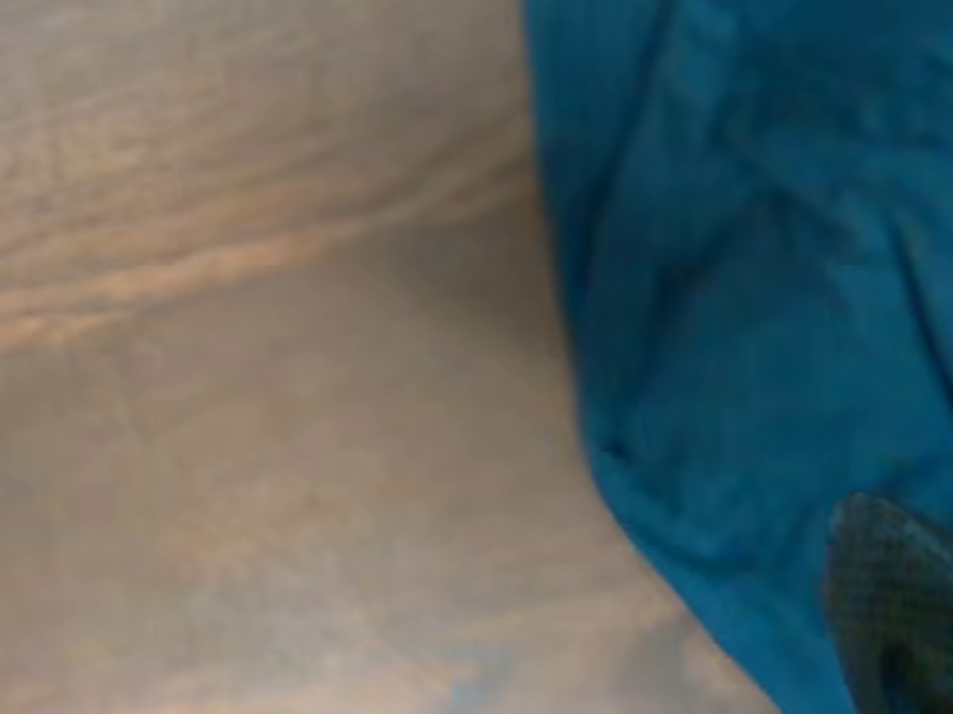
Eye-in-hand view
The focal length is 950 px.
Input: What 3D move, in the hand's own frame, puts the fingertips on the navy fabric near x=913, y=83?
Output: 22.0 centimetres right, 3.1 centimetres down, 28.9 centimetres forward.
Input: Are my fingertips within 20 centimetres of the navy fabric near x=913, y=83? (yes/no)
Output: No.
